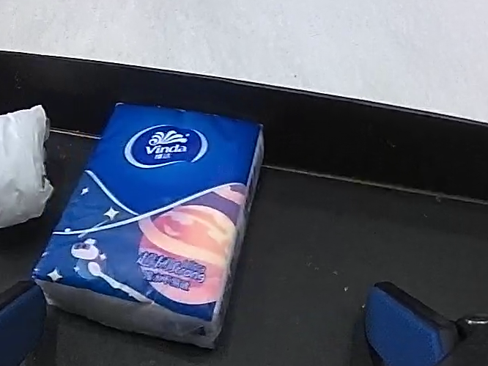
Input: To lose sight of the tissue pack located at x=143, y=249 as quickly as possible by panning, which way should the camera go, left or right?
Output: right
Input: Panning which way, left or right, would bring the tissue pack through the centre of the view before it exits?
Output: left
